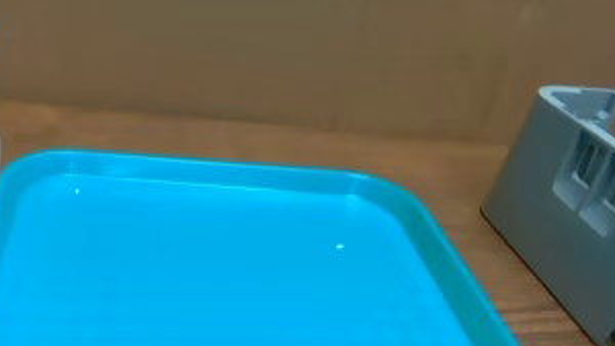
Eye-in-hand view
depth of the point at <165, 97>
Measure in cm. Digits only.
60.1

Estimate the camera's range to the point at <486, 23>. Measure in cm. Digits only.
63.3

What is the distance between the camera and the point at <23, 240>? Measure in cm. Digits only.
38.6

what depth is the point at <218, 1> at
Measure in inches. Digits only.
22.5

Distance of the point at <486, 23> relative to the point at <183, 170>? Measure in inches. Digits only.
12.3

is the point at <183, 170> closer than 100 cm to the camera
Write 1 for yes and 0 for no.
1

